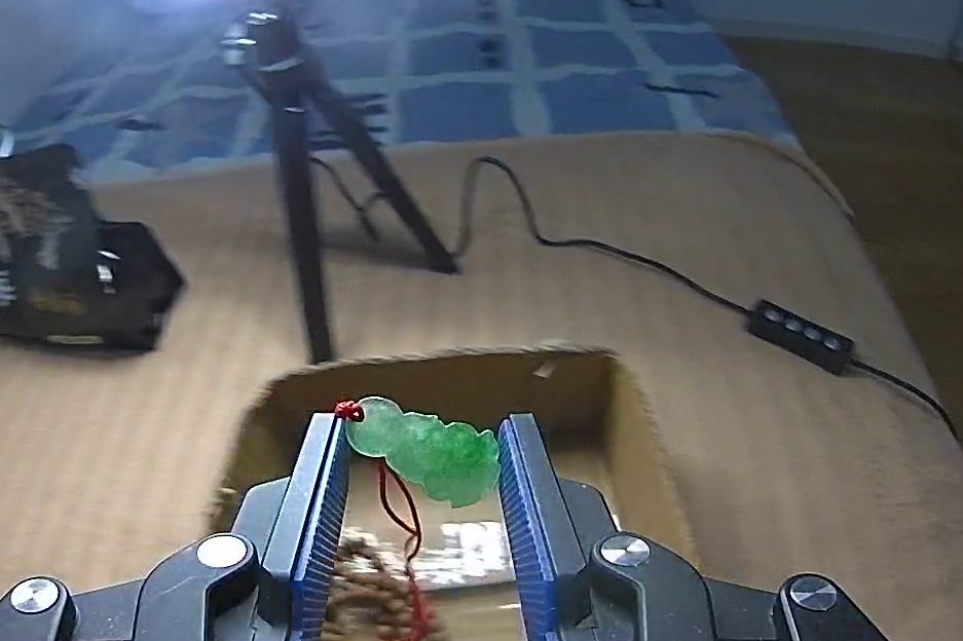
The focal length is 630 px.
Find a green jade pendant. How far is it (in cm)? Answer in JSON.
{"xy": [432, 447], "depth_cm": 11.7}
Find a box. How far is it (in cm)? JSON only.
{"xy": [632, 450], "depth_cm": 25.2}
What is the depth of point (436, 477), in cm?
11.5
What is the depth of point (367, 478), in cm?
29.6
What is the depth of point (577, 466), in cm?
28.6
